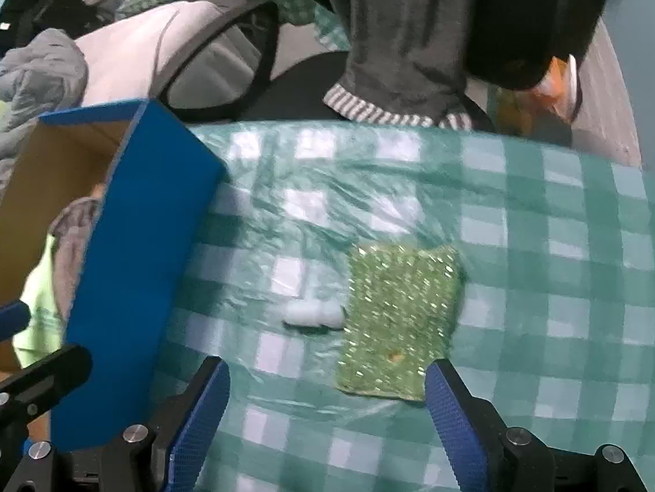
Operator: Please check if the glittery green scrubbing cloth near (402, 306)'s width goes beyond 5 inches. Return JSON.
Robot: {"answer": false}
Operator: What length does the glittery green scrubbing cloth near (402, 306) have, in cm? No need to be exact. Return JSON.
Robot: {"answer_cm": 10}
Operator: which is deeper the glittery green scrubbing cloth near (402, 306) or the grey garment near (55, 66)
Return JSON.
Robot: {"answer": "grey garment"}
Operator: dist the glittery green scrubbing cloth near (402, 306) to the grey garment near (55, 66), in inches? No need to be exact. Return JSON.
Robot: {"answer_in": 52}
